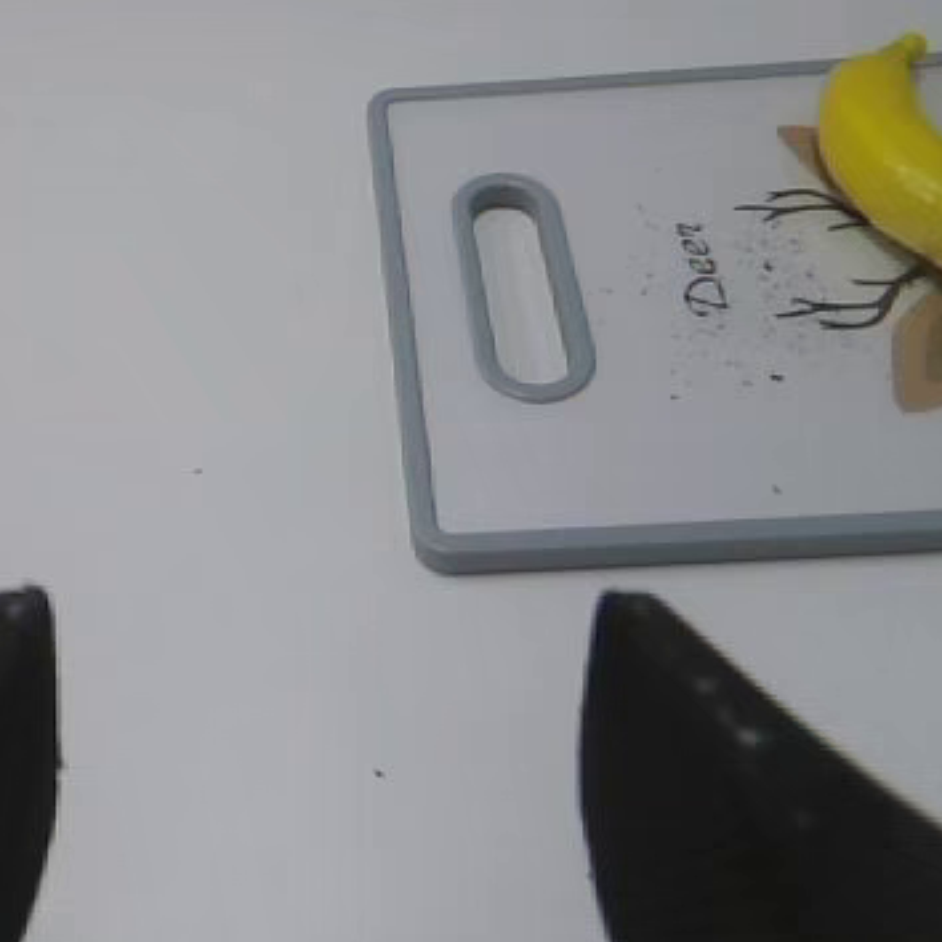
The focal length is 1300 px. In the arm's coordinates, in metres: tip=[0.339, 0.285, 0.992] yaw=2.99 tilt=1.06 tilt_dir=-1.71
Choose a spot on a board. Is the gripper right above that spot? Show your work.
Board: pixel (770, 387)
Spot straight below the gripper: below the picture
Error right in the picture: about 0.153 m
Error up in the picture: about 0.221 m
Picture right, in the arm's axes = (cos(yaw), sin(yaw)) = (cos(2.99), sin(2.99)) = (-0.989, 0.151)
Picture up, in the arm's axes = (-sin(yaw), cos(yaw)) = (-0.151, -0.989)
Move = error right * picture right + error up * picture up = 0.153 * (-0.989, 0.151) + 0.221 * (-0.151, -0.989) = (-0.185, -0.195) m
Target = tip + move = (0.339, 0.285) + (-0.185, -0.195) = (0.154, 0.090) m
Length of the move = sqrt((-0.185)^2 + (-0.195)^2) = 0.269 m
Lined up (within 0.02 m)? 0.269 >= 0.02, so no
